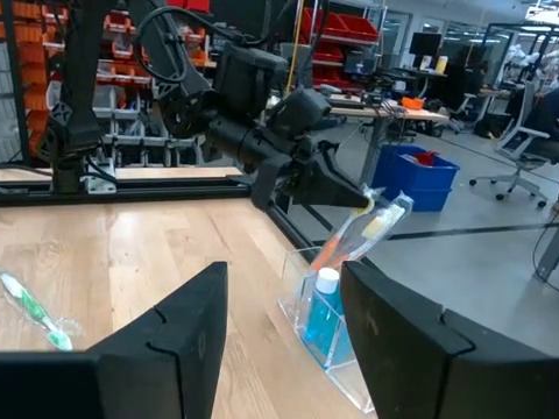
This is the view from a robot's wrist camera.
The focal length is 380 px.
- How far sideways, vertically and forward or back is the white cap at (x=327, y=283) from the tool tip (cm)?
= 7.6 to the right; 16.1 down; 26.1 forward
- The toothbrush at (x=57, y=338) — how much sideways and how much up or down to line up (cm)?
= 21.6 to the left; 21.3 down
- Report the distance the toothbrush at (x=57, y=338) lies ahead of the fingertips along the gripper's heading. Measure in cm. Digits only.
= 23.3
